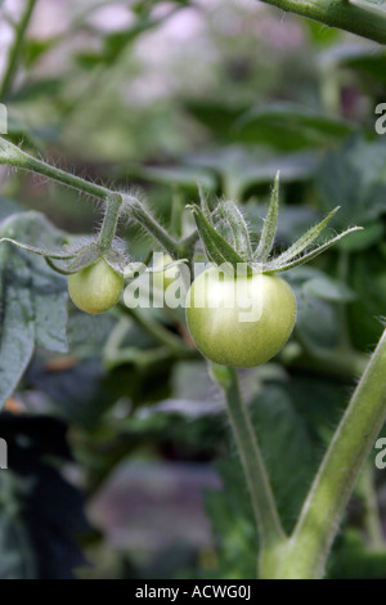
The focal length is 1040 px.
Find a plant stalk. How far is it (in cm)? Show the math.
Position in the image: (251, 467)
Edge pixels: (225, 367), (272, 573)
Apparent size = √((272 − 225)² + (573 − 367)²) = 211 px
Actual size ≈ 5.6 cm
Depth = focal length × actual size / apparent size = 1040 × 5.6 / 211 = 27.6 cm
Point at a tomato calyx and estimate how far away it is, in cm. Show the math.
Position in the image: (265, 242)
Edge pixels: (197, 229), (360, 228)
Apparent size = √((360 − 197)² + (229 − 228)²) = 163 px
Actual size ≈ 3.6 cm
Depth = focal length × actual size / apparent size = 1040 × 3.6 / 163 = 23.0 cm
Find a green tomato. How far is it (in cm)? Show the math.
Position in the image: (239, 317)
Edge pixels: (187, 313), (294, 321)
Apparent size = √((294 − 187)² + (321 − 313)²) = 107 px
Actual size ≈ 2.3 cm
Depth = focal length × actual size / apparent size = 1040 × 2.3 / 107 = 22.4 cm
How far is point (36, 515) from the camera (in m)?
0.361
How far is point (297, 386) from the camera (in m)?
0.408
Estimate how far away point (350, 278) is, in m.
0.415
